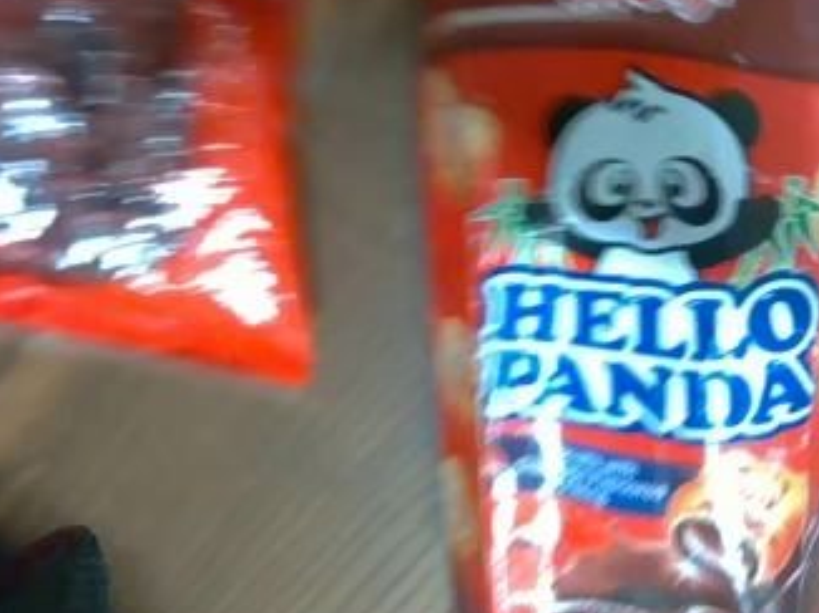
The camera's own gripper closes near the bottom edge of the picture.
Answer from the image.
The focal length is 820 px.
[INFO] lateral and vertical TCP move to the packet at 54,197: left: 8.3 centimeters, up: 2.3 centimeters
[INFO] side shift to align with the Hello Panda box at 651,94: right: 2.3 centimeters
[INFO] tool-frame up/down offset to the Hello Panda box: up: 4.8 centimeters
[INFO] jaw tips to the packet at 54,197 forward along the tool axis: 7.5 centimeters
